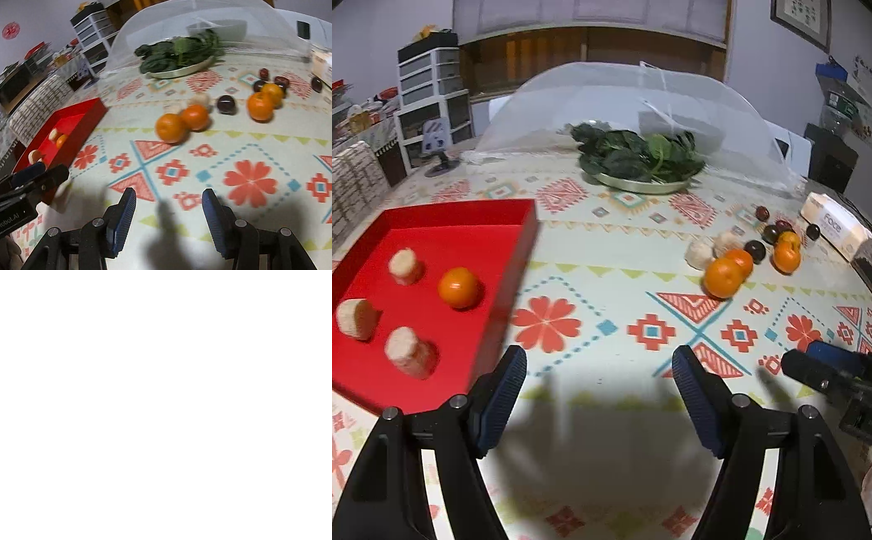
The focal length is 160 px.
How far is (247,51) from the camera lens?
13.05 inches

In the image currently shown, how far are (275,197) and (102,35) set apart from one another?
1653 mm

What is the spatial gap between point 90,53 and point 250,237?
1.807 metres

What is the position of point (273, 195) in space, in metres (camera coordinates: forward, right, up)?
(0.115, 0.099, -0.053)

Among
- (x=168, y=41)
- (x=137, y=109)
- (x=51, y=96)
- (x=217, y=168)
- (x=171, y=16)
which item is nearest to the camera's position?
(x=217, y=168)

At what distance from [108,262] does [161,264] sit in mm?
59

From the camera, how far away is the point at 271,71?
25.7 cm

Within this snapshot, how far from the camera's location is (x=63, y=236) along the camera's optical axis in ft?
0.190

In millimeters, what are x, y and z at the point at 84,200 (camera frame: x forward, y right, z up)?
(180, -110, -85)

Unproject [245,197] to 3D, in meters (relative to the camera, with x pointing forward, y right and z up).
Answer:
(0.124, 0.073, -0.056)

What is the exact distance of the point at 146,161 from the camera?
0.639ft

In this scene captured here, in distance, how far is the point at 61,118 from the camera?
1.388 feet

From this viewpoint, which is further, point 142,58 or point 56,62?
point 56,62

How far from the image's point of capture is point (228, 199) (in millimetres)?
129

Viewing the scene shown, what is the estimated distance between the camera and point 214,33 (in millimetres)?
323

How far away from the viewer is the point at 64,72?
1.255 metres

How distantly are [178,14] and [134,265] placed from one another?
63.3 cm

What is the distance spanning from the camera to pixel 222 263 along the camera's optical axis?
0.298 ft

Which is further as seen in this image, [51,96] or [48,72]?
[48,72]

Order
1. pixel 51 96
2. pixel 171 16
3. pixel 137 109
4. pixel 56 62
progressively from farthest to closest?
pixel 56 62 → pixel 51 96 → pixel 171 16 → pixel 137 109

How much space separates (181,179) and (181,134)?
2.08 inches

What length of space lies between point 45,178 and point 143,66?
0.945 ft

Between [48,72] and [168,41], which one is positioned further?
[48,72]
